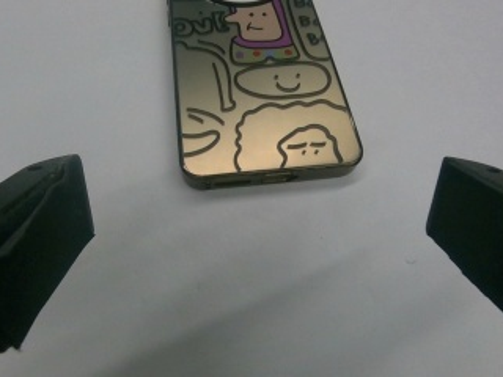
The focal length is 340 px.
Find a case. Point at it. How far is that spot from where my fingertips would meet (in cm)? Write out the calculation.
Where the fingertips would meet: pixel (259, 174), depth ~ 10.8 cm
Case: pixel (266, 110), depth ~ 15.5 cm
Forward = object depth - fingertip depth = 15.5 - 10.8 = 4.7 cm
Right of the fingertips ~ 0.5 cm
Down from the fingertips ~ -3.1 cm
Distance = sqrt(forward**2 + right**2 + down**2) = sqrt(4.7**2 + 0.5**2 + (-3.1)**2) = 5.7 cm
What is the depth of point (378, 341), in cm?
12.4
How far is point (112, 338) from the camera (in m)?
0.119
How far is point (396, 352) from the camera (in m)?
0.123
